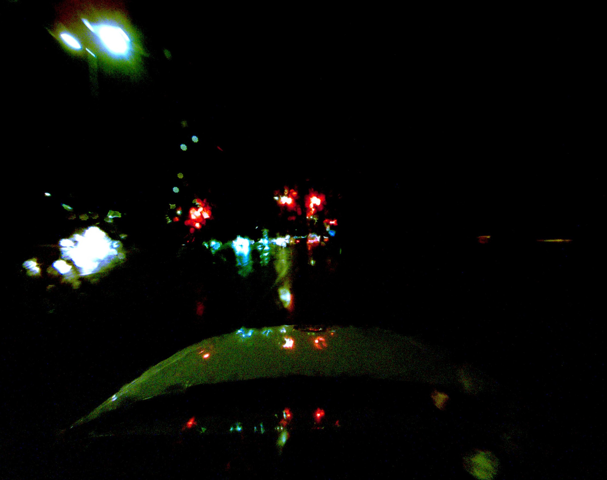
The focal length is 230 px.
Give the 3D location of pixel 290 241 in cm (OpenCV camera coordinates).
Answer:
(-296, 49, 4037)

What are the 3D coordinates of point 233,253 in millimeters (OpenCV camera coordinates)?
(-7115, 1427, 21797)

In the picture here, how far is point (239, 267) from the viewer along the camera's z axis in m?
11.9

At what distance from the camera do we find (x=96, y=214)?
8785 mm

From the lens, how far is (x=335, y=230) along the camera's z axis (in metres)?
28.7

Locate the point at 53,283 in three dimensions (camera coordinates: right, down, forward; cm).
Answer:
(-795, 140, 711)

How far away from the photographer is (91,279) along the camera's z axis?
8.11 metres

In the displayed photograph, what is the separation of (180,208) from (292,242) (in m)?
23.8

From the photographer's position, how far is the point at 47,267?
41.5 feet

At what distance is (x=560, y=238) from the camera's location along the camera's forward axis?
2825mm

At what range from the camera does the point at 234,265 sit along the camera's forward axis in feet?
41.6

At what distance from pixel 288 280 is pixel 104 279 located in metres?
6.65

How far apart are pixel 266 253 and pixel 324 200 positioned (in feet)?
49.6

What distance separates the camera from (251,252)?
124ft

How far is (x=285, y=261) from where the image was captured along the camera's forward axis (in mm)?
14518
